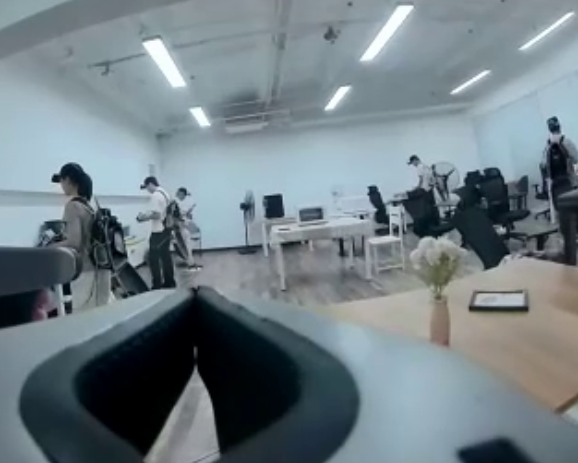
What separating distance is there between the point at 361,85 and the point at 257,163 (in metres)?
2.76

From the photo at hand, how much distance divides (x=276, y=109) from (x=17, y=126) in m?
4.54

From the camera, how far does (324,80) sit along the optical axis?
515.6cm

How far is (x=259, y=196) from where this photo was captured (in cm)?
554.8

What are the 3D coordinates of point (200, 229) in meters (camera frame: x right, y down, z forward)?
(-1.750, 0.007, 5.498)

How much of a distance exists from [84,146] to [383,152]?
5567 millimetres

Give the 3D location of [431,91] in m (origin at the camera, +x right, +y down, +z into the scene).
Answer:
(3.327, -2.853, 5.726)

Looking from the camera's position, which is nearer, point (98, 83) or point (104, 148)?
point (98, 83)

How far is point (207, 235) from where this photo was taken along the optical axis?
5528 mm

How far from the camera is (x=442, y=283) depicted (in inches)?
30.88

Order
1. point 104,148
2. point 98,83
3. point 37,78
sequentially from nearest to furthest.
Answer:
point 37,78, point 98,83, point 104,148

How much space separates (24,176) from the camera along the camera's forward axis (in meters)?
1.93

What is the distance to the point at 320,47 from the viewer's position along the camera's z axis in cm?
392.4

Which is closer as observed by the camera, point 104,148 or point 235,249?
point 104,148

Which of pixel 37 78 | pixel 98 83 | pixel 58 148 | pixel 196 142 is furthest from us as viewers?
pixel 196 142

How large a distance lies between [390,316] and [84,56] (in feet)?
12.27

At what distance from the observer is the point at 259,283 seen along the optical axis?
401.0cm

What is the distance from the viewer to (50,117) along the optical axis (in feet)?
7.16

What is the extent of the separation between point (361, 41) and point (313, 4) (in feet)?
4.64

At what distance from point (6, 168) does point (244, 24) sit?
3.15 meters

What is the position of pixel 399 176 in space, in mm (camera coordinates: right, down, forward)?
(2379, -1077, 6013)

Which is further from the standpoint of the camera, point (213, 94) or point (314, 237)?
point (213, 94)

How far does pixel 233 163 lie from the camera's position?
5328 millimetres
